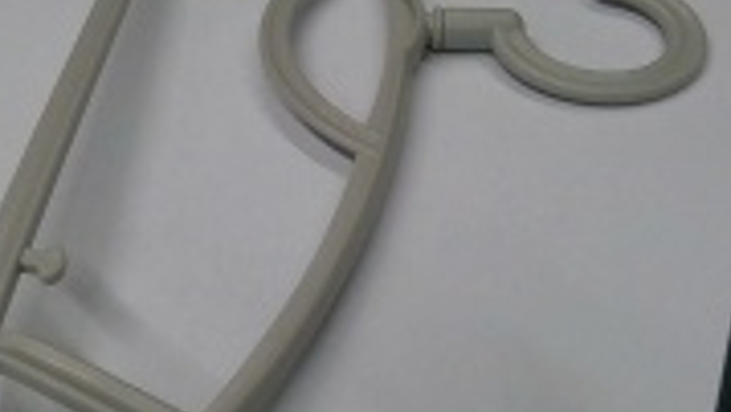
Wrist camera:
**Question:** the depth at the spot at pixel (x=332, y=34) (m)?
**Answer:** about 0.297 m

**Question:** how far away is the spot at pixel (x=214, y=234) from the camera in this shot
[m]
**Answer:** about 0.231 m

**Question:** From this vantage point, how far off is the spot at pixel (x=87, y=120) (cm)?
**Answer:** about 27.0 cm

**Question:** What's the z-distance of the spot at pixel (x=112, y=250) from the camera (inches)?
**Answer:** about 9.0 in

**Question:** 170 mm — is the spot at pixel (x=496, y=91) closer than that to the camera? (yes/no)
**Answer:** no

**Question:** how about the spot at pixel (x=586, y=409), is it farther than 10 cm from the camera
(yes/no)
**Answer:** yes

